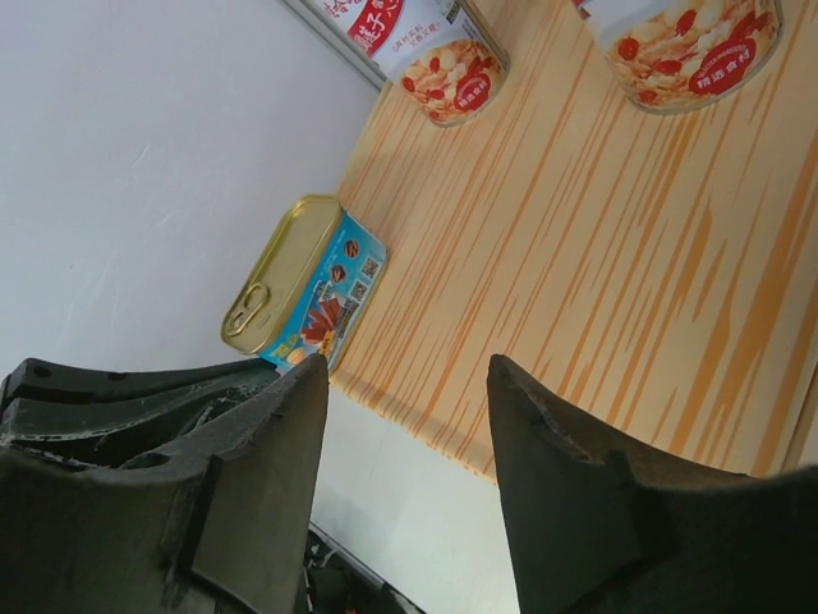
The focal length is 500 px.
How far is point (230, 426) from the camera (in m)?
0.091
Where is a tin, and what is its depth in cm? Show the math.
Pixel: (299, 306)
Opposite edges: (270, 361), (345, 211)
Size in pixels = √((345 - 270)² + (361 - 211)²) = 168 px
True size ≈ 9.0 cm
Distance from the camera = focal length × true size / size in pixels = 500 × 9.0 / 168 = 26.8 cm
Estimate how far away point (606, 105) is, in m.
0.247
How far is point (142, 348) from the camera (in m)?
0.717
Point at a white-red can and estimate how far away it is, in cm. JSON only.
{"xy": [436, 47], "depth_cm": 27.4}
